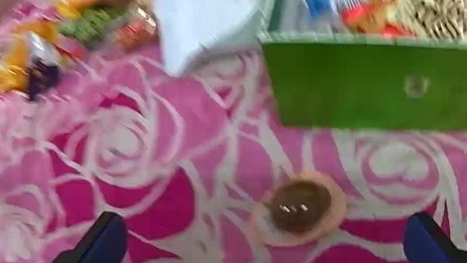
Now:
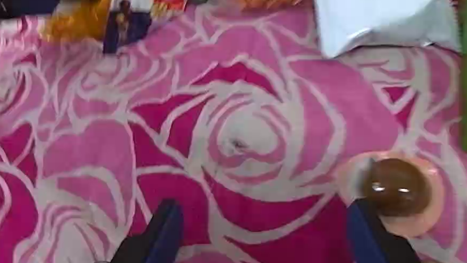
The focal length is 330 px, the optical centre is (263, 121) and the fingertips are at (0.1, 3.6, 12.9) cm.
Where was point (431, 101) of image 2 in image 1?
[256, 92]
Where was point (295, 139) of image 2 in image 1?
[151, 140]
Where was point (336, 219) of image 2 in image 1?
[175, 192]
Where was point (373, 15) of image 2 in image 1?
[202, 34]
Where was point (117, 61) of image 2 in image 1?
[37, 106]
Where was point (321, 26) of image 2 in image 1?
[165, 52]
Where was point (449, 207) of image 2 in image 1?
[266, 171]
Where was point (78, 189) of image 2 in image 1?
[18, 201]
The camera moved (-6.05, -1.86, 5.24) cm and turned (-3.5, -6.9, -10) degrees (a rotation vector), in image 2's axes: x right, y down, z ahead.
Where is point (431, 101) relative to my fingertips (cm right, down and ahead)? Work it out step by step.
In image 1: (256, 92)
Lens distortion: too large to triangulate
Estimated depth ≈ 15.3 cm
Right of the camera ≈ 8.6 cm
Down from the camera ≈ -1.0 cm
From the fingertips = (right, down, depth) − fingertips = (8.6, -1.0, 15.3) − (0.1, 3.6, 12.9) = (8.5, -4.6, 2.4) cm
Between the fingers? no
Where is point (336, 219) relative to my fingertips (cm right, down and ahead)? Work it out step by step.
In image 1: (175, 192)
Lens distortion: small
With the camera's turn undone = (175, 192) rotated by (3.5, 6.9, 10) degrees = (208, 157)
Shift in x = 208 − 336 = -128 px
Pixels from centre = 208 − 263 = -55 px
Depth = (focal length × move right − pixels from centre × move ahead) ÷ shift = (330 × (-6.05) − (-55) × 5.24) ÷ (-128) = (-1996.5 − (-288.2)) ÷ (-128) = -1708.3 ÷ (-128) = 13.3 cm
Right of the camera ≈ 3.1 cm
Down from the camera ≈ 4.2 cm
From the fingertips = (right, down, depth) − fingertips = (3.1, 4.2, 13.3) − (0.1, 3.6, 12.9) = (3.0, 0.6, 0.4) cm
Between the fingers? maybe
